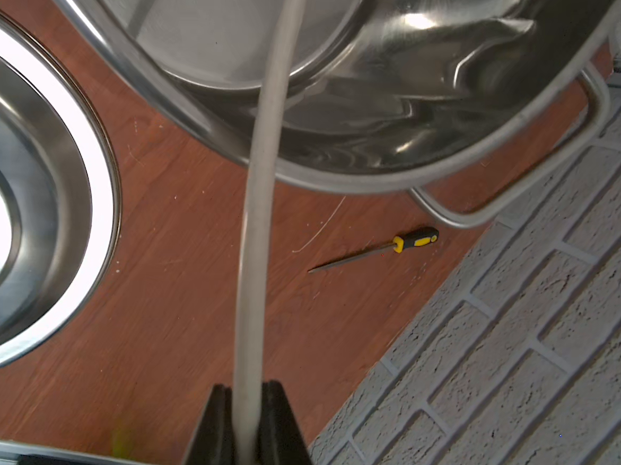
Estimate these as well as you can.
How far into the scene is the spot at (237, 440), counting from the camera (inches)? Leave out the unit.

3.0

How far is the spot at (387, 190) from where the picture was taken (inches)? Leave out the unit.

5.5

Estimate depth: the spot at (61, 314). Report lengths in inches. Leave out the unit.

10.1

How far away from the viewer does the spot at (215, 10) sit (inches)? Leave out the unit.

8.9

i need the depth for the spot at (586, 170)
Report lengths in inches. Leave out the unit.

21.4

